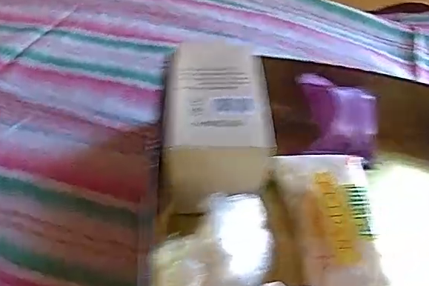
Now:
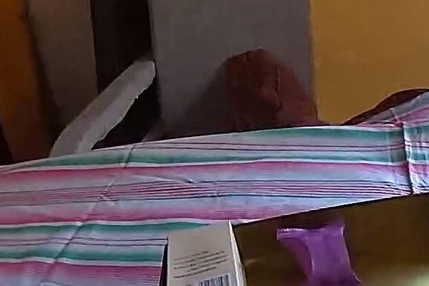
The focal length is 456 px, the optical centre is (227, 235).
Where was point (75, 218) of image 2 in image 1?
[44, 21]
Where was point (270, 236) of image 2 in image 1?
[289, 79]
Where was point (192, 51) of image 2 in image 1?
out of view
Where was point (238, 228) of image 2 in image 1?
[259, 58]
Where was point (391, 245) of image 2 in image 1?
[404, 134]
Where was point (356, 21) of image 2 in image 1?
out of view
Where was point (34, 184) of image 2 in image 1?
out of view
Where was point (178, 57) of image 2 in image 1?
out of view
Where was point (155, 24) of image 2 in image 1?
out of view
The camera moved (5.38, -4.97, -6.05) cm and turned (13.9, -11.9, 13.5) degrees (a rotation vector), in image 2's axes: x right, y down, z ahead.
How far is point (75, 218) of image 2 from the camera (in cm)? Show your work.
Same point in image 1: (44, 21)
Lens distortion: too large to triangulate
Depth ≈ 51.6 cm
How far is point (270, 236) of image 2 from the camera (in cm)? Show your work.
Same point in image 1: (289, 79)
Lens distortion: too large to triangulate
Depth ≈ 37.6 cm
